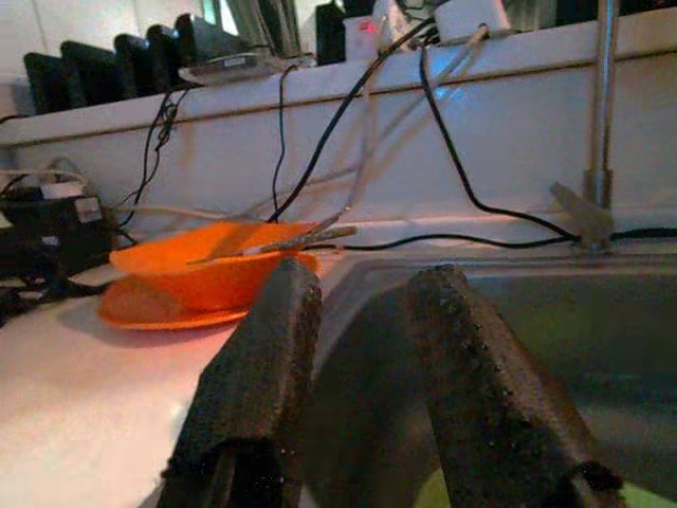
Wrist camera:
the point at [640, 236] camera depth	46.8 centimetres
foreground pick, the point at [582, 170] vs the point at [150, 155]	the point at [582, 170]
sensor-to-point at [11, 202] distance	59.0 centimetres
